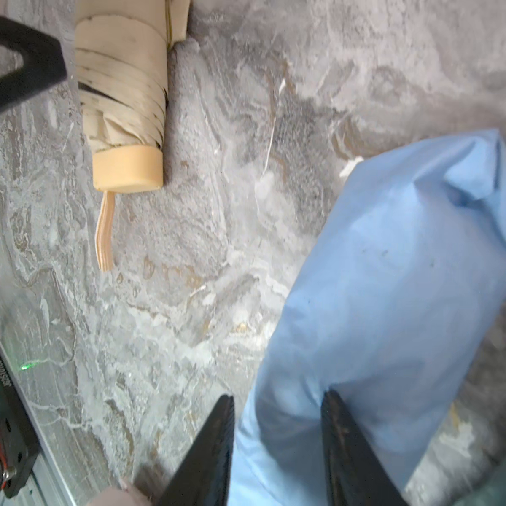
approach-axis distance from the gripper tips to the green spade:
not found
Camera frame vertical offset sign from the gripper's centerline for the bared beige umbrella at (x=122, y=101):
up
